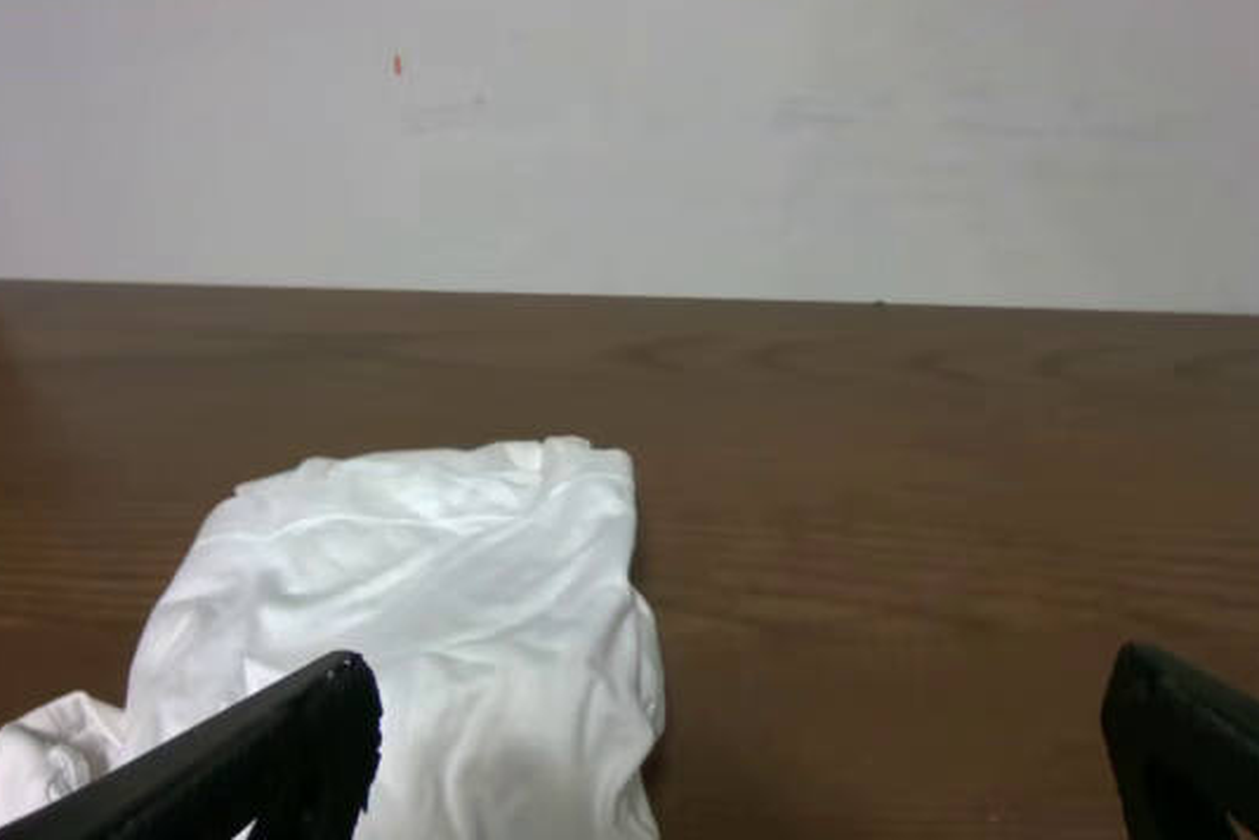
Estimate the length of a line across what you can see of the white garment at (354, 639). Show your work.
True size ≈ 16.5 cm
Opposite edges: (142, 639), (654, 639)
Size in the image = 654 - 142 = 512 px
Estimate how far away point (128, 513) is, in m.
0.367
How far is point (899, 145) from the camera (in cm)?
56.4
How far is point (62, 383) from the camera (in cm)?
46.8
